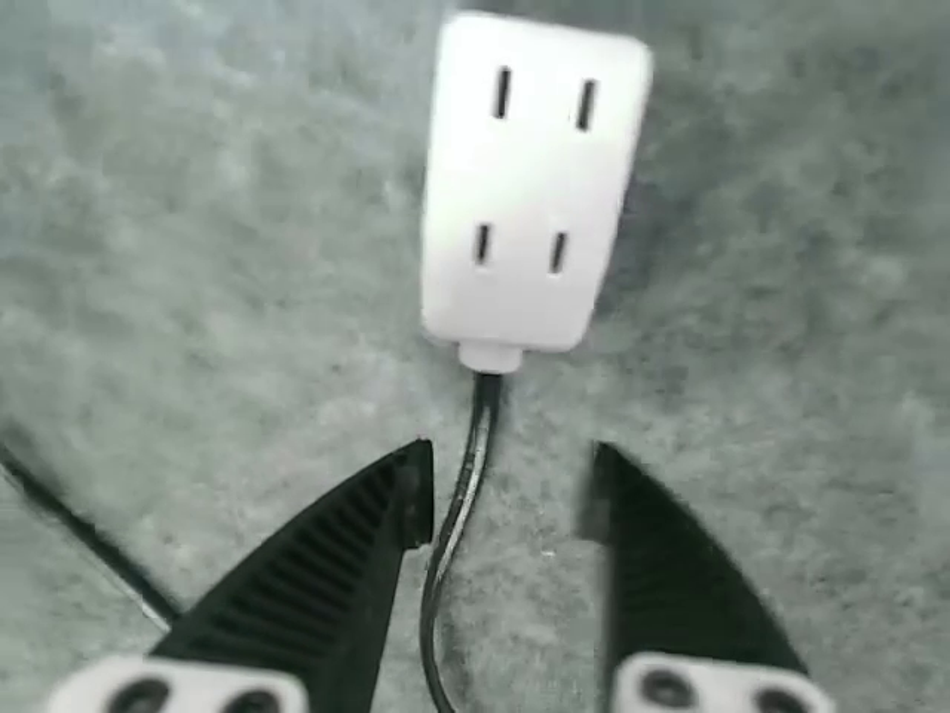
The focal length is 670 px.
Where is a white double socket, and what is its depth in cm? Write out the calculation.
Location: (530, 187)
Edges: (425, 182), (619, 215)
Span in the image = sqrt((619 - 425)^2 + (215 - 182)^2) = 197 px
Physical span ≈ 3.0 cm
Depth = focal length * physical span / span in the image = 670 * 3.0 / 197 = 10.2 cm
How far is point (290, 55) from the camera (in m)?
0.111
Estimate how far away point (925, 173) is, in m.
0.117
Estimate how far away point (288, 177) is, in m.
0.120
